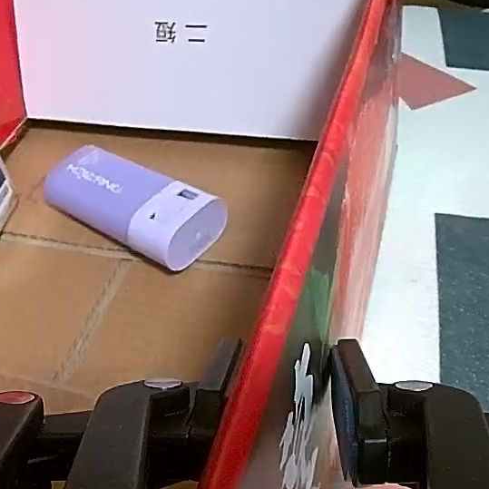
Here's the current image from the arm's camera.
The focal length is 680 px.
<question>Should someone behind the camera, looking the same way, grab the lilac power bank with their right or left hand to avoid reaching across their body?
A. left B. right</question>
<answer>A. left</answer>
<question>Should a planner that only sees the right half of the picture be able to grasp the lilac power bank?
A. no B. yes</question>
<answer>A. no</answer>
